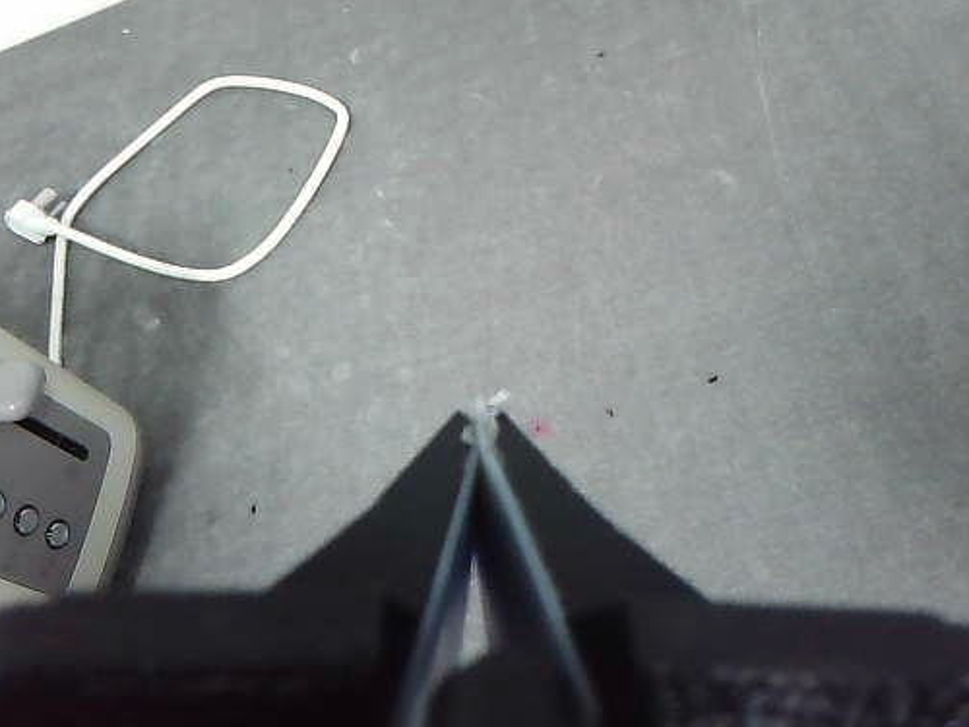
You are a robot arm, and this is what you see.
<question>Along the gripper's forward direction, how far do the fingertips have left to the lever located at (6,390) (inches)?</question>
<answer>Counting only the direction the gripper points, the lever located at (6,390) is ahead of the jaw tips by 8.3 inches.</answer>
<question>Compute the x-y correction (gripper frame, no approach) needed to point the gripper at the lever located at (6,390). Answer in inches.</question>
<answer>The sideways and vertical offset from the gripper's axis to the lever located at (6,390) is 8.0 inches left and 4.4 inches down.</answer>
